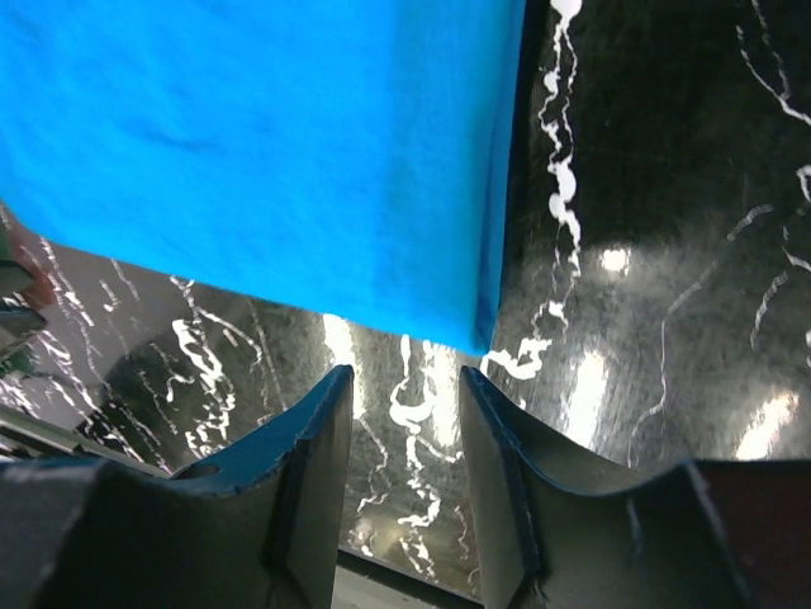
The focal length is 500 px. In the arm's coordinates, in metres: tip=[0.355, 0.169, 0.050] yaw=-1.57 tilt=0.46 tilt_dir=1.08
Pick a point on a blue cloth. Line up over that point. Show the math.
Blue cloth: at (302, 152)
Spot straight below the gripper: (427, 337)
Offset right in the image ≈ -0.039 m
Offset up in the image ≈ 0.056 m
Image right, in the arm's axes = (cos(yaw), sin(yaw)) = (cos(-1.57), sin(-1.57)) = (0.001, -1.000)
Image up, in the arm's axes = (-sin(yaw), cos(yaw)) = (1.000, 0.001)
Move = offset right × image right + offset up × image up = -0.039 × (0.001, -1.000) + 0.056 × (1.000, 0.001) = (0.056, 0.039) m
Target = tip + move = (0.355, 0.169) + (0.056, 0.039) = (0.411, 0.208) m
Length of the move = √(0.056² + 0.039²) = 0.068 m
Lined up before moving (within 0.02 m)? 0.068 ≥ 0.02, so no
